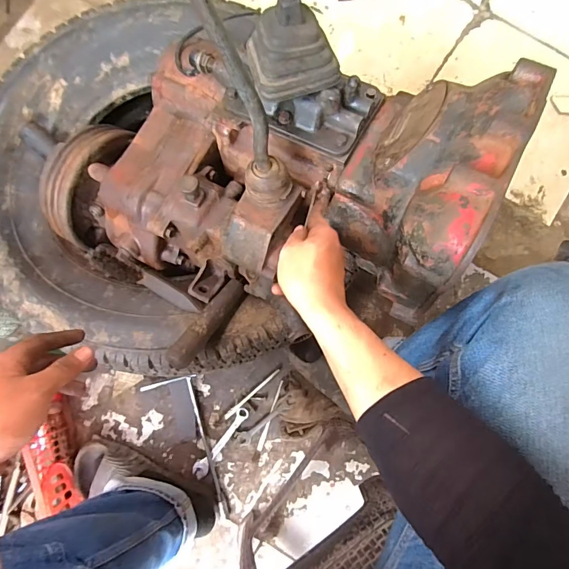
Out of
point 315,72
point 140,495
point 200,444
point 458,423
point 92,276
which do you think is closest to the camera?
point 458,423

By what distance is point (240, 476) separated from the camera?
76.2 cm

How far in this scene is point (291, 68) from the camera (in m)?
0.461

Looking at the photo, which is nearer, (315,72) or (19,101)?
(315,72)

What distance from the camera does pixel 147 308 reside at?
65.5 cm

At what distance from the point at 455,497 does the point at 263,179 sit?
0.388 metres

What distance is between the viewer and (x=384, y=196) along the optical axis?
1.611ft

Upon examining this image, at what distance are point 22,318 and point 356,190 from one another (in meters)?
0.559

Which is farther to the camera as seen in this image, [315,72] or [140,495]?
[140,495]

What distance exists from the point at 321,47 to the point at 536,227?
661 millimetres

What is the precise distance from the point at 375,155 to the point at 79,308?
0.513 metres

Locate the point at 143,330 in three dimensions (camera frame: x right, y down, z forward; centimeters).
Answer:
(-22.6, 7.4, 63.9)

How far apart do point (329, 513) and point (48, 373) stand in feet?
2.001

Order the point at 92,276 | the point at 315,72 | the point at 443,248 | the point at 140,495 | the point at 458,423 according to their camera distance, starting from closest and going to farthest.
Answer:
the point at 458,423 < the point at 443,248 < the point at 315,72 < the point at 140,495 < the point at 92,276

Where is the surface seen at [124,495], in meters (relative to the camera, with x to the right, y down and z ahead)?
(-0.235, 0.313, 0.590)

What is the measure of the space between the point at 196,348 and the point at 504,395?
0.414m

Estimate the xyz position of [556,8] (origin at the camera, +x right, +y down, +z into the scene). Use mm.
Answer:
(647, -657, 878)

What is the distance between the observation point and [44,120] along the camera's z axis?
0.706 meters

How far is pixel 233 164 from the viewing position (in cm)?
59.8

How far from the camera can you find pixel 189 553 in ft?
2.384

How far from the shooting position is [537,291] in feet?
1.048

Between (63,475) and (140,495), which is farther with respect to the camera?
(63,475)

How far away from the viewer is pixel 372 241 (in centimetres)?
50.8
